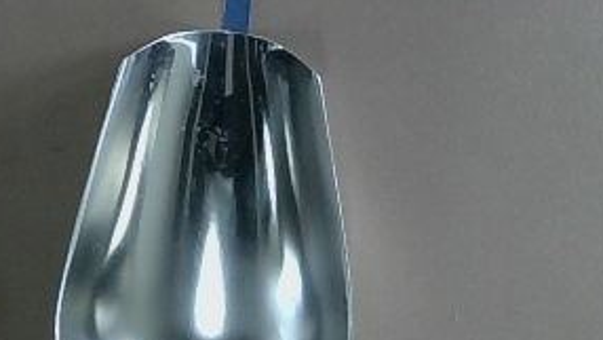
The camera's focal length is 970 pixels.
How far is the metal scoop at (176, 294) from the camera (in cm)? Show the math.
Real span ~ 9.7 cm
Opposite edges: (60, 294), (348, 294)
Span in pixels = 348 - 60 = 288 px
Depth = focal length * real span / span in pixels = 970 * 9.7 / 288 = 32.7 cm
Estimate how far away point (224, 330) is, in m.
0.33
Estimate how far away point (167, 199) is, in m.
0.33
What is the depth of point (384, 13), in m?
0.35
